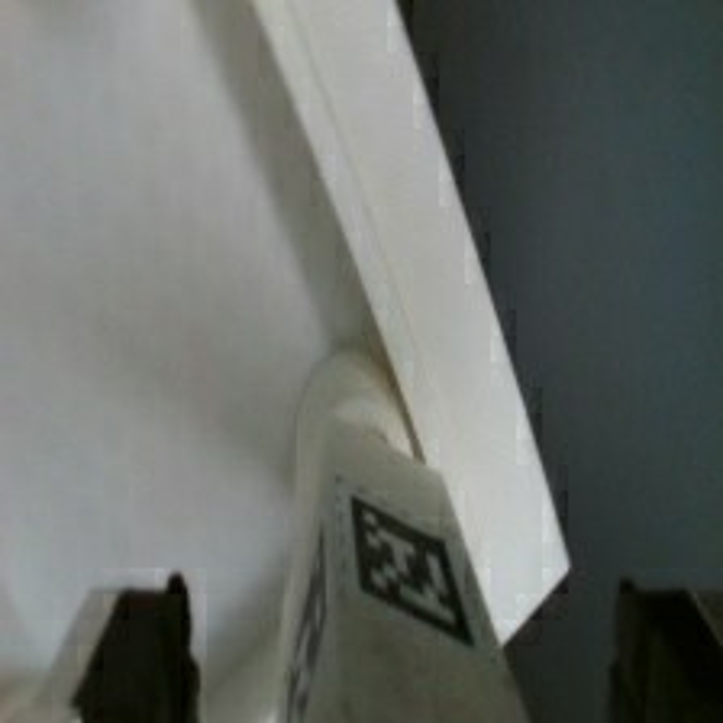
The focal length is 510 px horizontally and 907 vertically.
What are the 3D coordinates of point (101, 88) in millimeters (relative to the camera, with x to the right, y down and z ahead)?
(-72, -41, 140)

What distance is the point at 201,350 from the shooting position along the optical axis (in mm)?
154

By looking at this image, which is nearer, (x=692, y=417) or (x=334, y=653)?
(x=334, y=653)

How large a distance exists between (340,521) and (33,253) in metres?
0.11

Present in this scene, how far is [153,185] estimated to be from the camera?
14.5 centimetres

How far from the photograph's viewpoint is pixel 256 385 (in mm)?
158

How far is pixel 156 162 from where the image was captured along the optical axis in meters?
0.14

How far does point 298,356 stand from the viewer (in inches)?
6.22

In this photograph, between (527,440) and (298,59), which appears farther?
(527,440)

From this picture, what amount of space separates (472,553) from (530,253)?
5.8 centimetres

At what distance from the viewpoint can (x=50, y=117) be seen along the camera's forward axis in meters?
0.14

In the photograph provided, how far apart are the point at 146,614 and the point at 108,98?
0.10 metres

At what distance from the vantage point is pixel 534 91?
0.511 ft

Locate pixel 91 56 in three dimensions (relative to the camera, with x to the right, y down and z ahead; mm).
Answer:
(-74, -45, 138)

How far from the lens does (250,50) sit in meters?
0.14

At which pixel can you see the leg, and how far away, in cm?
(388, 550), 9.2 cm

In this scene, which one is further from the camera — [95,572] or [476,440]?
[95,572]
